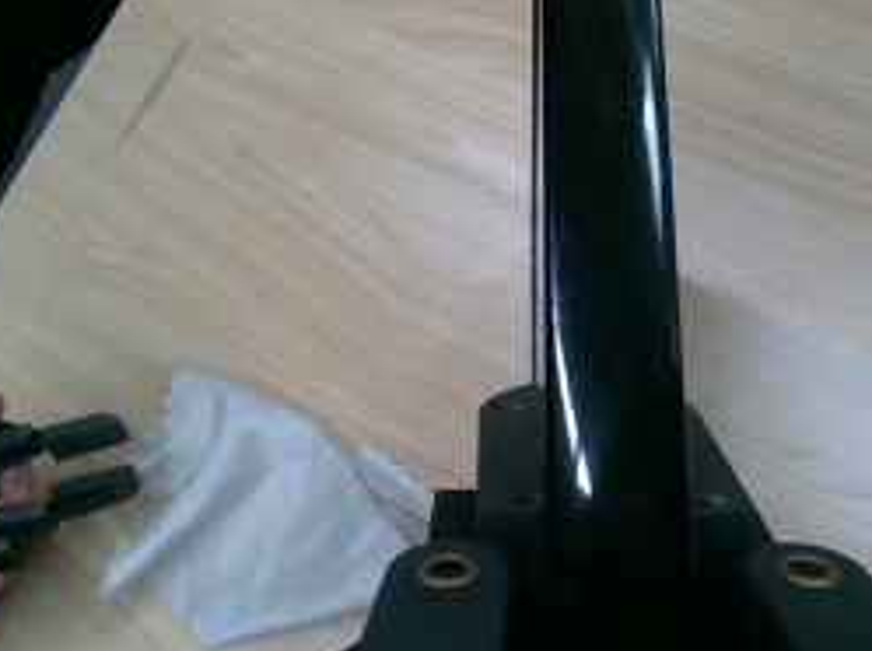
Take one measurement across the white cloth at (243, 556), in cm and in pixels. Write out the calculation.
Physical size ≈ 13.5 cm
Endpoints: (207, 637), (306, 417)
Apparent size = √((306 − 207)² + (637 − 417)²) = 241 px
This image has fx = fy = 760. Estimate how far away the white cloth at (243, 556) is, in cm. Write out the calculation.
Distance = focal length × physical size / apparent size = 760 × 13.5 / 241 = 42.6 cm
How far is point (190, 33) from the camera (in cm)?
51.4
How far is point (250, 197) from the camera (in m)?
0.47
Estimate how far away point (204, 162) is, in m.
0.49
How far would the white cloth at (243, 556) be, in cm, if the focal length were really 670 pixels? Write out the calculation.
Distance = focal length × physical size / apparent size = 670 × 13.5 / 241 = 37.5 cm
